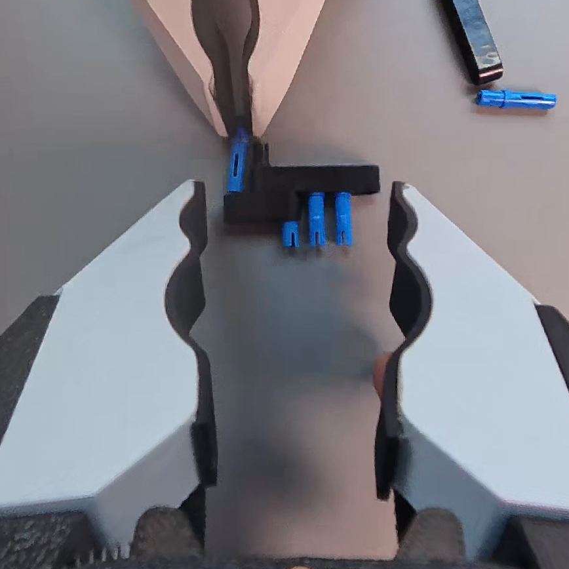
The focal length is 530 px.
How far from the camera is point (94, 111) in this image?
6.39 inches

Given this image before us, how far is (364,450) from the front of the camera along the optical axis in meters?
0.16

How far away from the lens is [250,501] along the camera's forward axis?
15.7 cm

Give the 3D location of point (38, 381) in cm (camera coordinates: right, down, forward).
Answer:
(-3.6, 1.3, 8.0)

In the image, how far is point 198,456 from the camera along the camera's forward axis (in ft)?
0.25

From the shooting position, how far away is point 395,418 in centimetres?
7.7

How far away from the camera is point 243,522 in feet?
0.52

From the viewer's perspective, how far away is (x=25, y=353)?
0.08 meters

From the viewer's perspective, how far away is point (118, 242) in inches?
4.24

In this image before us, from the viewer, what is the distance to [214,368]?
0.16 meters
